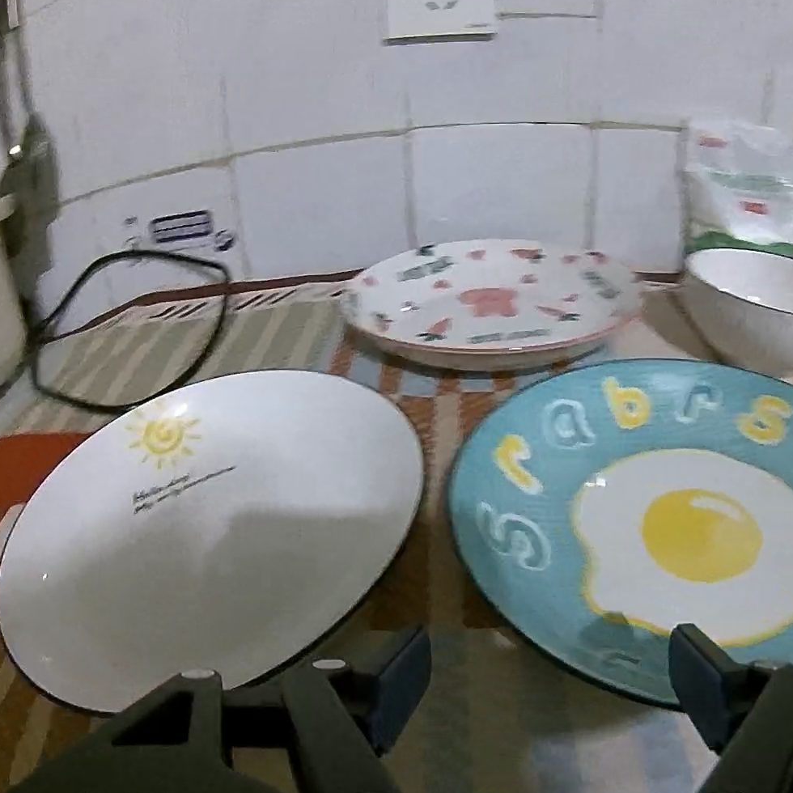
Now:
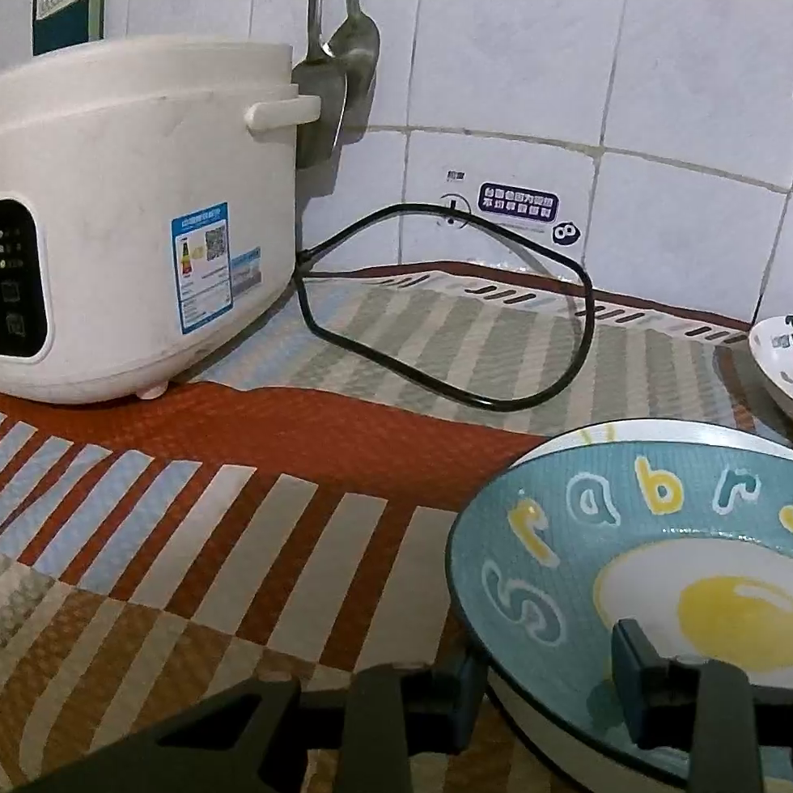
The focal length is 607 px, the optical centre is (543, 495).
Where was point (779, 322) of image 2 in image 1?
[409, 256]
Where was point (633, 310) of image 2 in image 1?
[288, 289]
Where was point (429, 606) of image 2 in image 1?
hidden
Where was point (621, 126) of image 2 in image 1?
[242, 130]
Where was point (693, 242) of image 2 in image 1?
[331, 209]
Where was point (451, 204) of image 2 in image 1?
[134, 246]
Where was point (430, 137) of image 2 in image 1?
[105, 195]
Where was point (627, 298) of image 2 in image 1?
[286, 280]
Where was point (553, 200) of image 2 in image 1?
[206, 215]
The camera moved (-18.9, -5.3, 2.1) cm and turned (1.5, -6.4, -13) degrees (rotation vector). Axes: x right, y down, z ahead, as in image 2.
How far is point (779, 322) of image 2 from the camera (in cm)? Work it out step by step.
Match in image 1: (409, 256)
Lens distortion: too large to triangulate
Estimated depth ~ 42.1 cm
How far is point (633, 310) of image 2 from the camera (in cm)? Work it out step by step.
Match in image 1: (288, 289)
Lens distortion: too large to triangulate
Estimated depth ~ 46.1 cm
